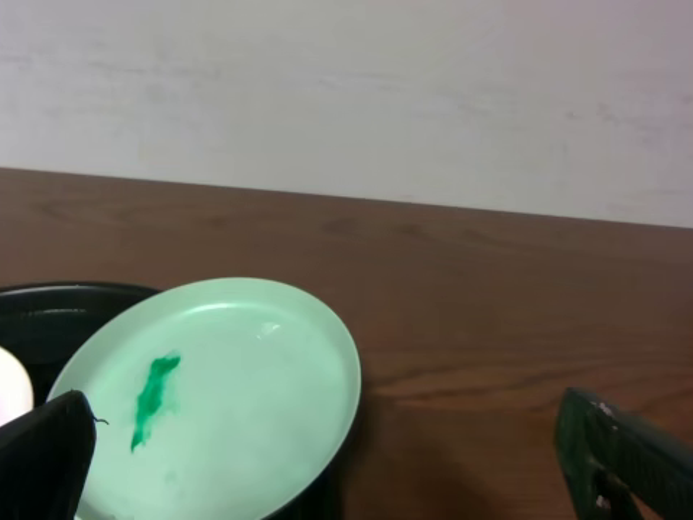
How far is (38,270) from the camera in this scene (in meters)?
0.411

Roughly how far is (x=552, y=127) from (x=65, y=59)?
56.3cm

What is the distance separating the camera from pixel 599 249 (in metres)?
0.555

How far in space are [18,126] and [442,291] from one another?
54.2 cm

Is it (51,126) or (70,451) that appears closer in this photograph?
(70,451)

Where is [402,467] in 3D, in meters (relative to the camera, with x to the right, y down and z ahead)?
(0.032, 0.122, 0.279)

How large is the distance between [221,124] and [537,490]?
47.7 cm

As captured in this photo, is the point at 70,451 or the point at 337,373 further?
the point at 337,373

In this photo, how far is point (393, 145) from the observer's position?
0.564m

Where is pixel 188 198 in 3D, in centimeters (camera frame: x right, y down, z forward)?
(-19.8, -7.7, 57.3)

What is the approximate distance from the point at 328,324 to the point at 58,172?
481mm

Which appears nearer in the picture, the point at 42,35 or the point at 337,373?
the point at 337,373

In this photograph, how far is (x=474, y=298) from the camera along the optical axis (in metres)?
0.441

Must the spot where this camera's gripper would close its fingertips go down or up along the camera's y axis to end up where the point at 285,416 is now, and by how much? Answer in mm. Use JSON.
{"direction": "down", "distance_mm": 57}

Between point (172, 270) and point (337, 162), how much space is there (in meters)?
0.246

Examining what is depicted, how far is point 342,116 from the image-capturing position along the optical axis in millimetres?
547

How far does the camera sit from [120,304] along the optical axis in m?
0.343

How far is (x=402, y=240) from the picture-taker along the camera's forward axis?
529 mm

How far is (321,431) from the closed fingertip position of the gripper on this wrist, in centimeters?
17.8

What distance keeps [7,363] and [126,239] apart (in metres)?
0.209

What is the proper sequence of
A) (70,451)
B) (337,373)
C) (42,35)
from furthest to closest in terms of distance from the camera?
(42,35)
(337,373)
(70,451)

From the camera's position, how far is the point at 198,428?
0.268 metres

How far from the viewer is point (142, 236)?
48.4cm

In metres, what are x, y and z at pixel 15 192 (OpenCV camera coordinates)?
(-0.408, -0.083, 0.546)

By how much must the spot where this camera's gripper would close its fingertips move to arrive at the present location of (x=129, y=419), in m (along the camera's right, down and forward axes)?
(-0.123, 0.061, 0.176)

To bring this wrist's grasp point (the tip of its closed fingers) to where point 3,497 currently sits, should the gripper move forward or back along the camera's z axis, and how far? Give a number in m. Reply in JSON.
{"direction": "back", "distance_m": 0.027}

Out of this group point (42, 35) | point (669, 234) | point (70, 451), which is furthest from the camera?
point (669, 234)
